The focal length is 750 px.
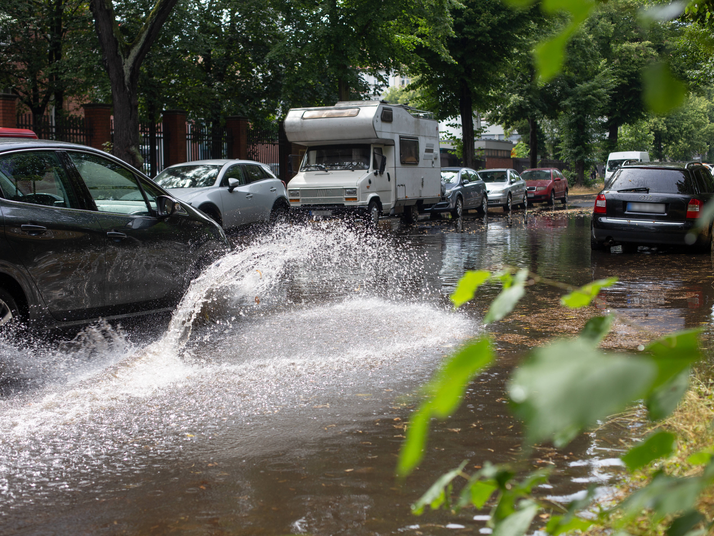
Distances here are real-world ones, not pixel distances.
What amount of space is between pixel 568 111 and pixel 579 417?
49.4m

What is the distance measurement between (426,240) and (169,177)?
19.7 ft

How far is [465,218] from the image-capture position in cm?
2667

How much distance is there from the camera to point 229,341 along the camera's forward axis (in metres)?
7.03

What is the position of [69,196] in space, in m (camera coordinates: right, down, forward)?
(-2.36, -0.58, 6.13)

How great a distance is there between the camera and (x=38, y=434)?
4326 millimetres

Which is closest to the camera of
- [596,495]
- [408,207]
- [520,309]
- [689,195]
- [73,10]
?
[596,495]

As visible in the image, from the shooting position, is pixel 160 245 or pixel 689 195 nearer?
pixel 160 245

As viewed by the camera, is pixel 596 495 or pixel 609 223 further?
pixel 609 223

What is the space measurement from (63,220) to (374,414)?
2983 mm

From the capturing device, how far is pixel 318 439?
4.25 metres

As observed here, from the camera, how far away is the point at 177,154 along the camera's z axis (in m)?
24.9

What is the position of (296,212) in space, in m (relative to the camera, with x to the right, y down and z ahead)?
(-1.55, -1.43, 19.27)

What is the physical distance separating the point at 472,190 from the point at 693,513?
86.4ft

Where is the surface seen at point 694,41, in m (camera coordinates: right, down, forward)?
(1.17, -0.79, 2.61)

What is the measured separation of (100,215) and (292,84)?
20.9m

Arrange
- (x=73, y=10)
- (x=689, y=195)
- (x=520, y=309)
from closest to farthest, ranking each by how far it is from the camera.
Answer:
(x=520, y=309), (x=689, y=195), (x=73, y=10)

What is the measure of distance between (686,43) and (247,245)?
10.2m

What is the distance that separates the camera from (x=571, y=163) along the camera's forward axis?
52739 mm

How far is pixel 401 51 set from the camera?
2728cm

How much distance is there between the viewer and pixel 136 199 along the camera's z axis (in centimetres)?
705

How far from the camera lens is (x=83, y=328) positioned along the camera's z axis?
20.1 ft

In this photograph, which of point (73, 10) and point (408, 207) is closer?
point (408, 207)
